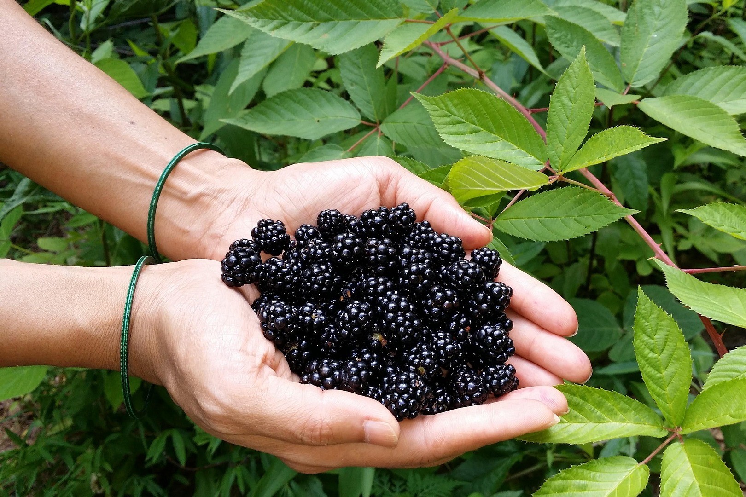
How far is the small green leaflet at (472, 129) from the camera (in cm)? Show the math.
Endpoints: (416, 98), (542, 139)
True size ≈ 5.7 cm
Size in the image = sqrt((542 - 416)^2 + (139 - 98)^2) = 133 px
Focal length ≈ 1140 px
Distance from the camera = focal length * true size / size in the image = 1140 * 5.7 / 133 = 48.9 cm
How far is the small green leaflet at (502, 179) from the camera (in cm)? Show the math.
Endpoints: (453, 196), (547, 175)
True size ≈ 4.0 cm
Size in the image = sqrt((547 - 453)^2 + (196 - 175)^2) = 96 px
Distance from the camera = focal length * true size / size in the image = 1140 * 4.0 / 96 = 47.5 cm
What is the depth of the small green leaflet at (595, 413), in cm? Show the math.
Endpoints: (537, 432), (664, 435)
True size ≈ 5.1 cm
Size in the image = sqrt((664 - 537)^2 + (435 - 432)^2) = 127 px
Distance from the camera = focal length * true size / size in the image = 1140 * 5.1 / 127 = 45.8 cm
